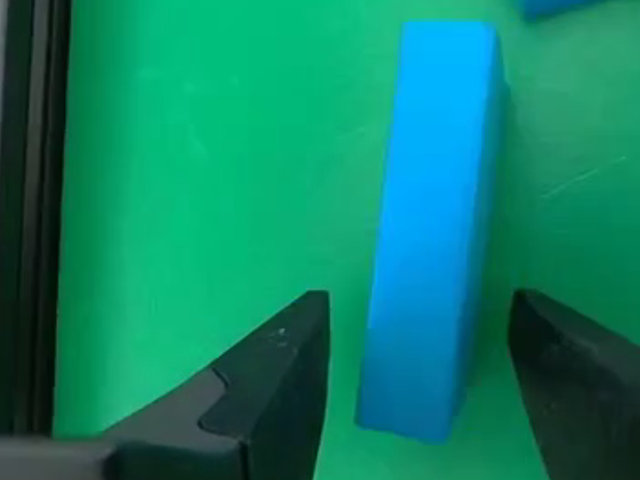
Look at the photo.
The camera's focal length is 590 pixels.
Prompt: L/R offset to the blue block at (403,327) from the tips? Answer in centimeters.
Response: Left by 0.5cm

